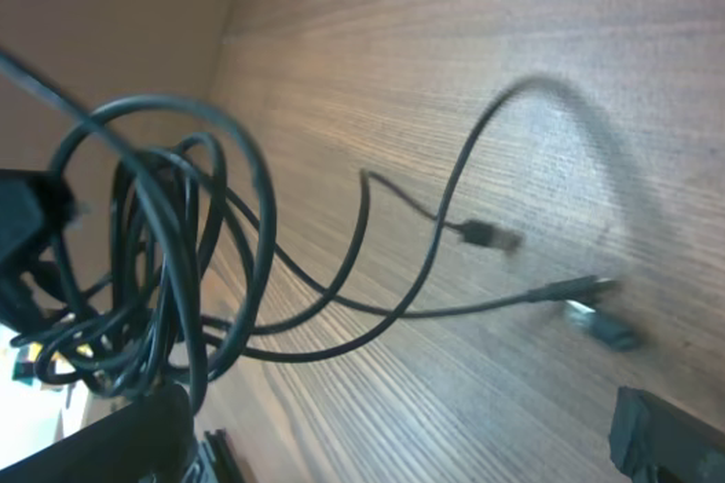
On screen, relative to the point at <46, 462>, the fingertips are higher.
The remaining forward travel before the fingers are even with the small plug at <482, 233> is 7.0 inches.
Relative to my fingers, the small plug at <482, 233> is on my right.
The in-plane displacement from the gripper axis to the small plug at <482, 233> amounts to 1.7 inches to the right and 1.3 inches down.
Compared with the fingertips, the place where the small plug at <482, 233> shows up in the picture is higher.
